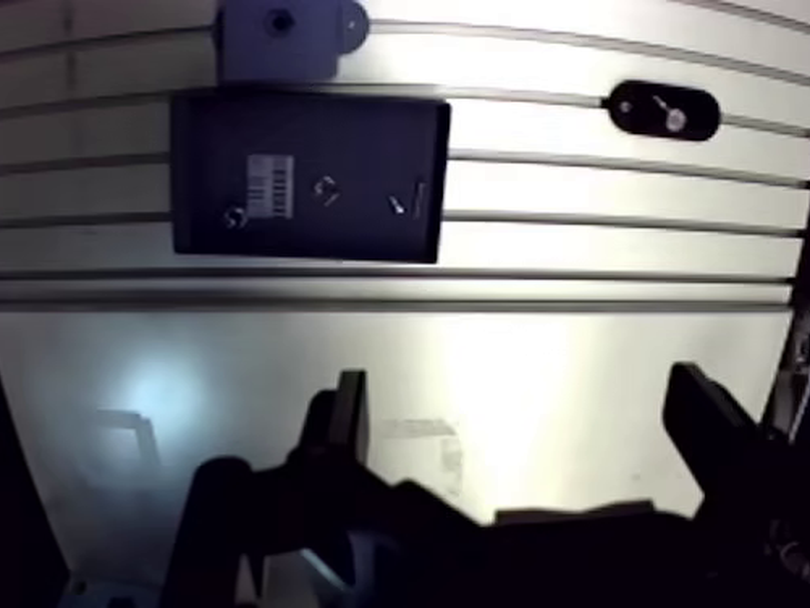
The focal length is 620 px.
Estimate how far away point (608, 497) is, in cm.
61.9
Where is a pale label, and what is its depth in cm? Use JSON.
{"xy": [272, 175], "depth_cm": 46.8}
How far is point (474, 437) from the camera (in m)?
0.574
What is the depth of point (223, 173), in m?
0.464
